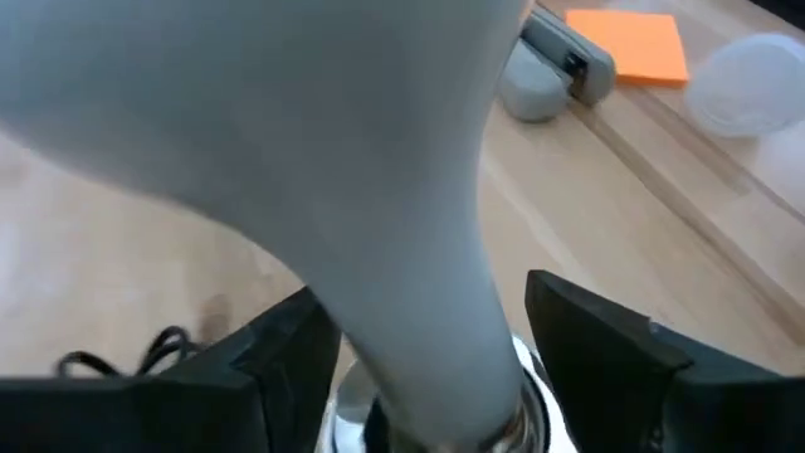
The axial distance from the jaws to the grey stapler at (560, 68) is 17 centimeters.
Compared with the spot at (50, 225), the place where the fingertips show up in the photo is lower.
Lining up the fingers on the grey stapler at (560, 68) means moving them 9 centimeters to the right and 6 centimeters up.
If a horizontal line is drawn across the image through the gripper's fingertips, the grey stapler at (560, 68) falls above it.
